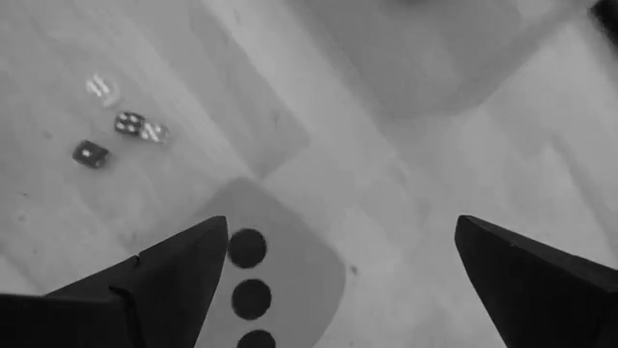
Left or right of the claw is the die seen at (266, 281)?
Left
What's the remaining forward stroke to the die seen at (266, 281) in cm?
Approx. 2.1 centimeters
